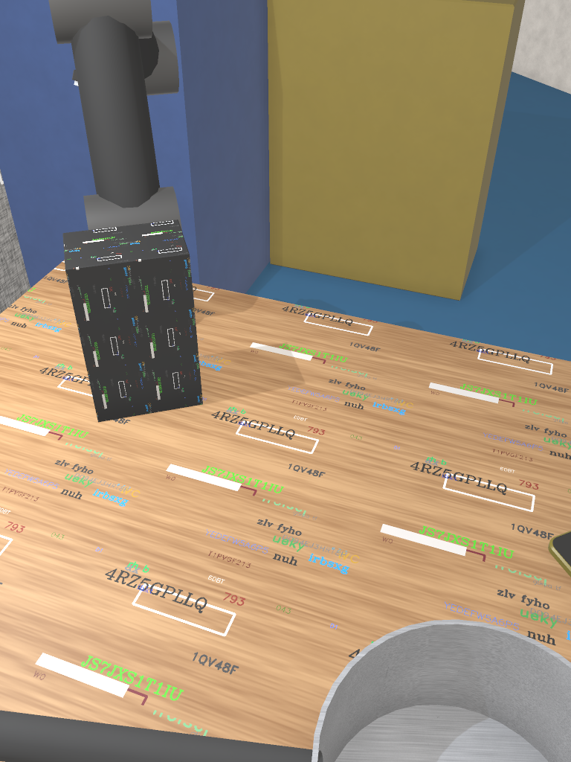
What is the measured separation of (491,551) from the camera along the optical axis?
22.97 inches

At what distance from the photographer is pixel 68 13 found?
2.220ft

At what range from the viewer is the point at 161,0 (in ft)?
4.38

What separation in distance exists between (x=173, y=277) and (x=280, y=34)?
1.33 meters

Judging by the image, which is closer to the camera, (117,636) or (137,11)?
(117,636)

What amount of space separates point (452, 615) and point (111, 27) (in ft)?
1.98

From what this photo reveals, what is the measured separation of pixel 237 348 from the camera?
0.79m

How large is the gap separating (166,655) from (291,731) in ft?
0.34

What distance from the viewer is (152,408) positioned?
70.5 cm

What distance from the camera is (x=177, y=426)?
27.34 inches

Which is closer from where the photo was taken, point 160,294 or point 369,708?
point 369,708

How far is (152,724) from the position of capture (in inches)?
18.73

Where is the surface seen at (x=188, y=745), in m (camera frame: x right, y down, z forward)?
(-0.048, 0.180, 0.362)

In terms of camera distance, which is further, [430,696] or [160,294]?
[160,294]

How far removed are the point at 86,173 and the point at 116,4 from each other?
3.267 feet

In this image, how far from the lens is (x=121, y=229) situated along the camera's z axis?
643mm

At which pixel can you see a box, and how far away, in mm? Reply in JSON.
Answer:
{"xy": [135, 317], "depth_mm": 636}

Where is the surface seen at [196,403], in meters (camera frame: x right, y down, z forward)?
(-0.087, 0.022, 0.716)
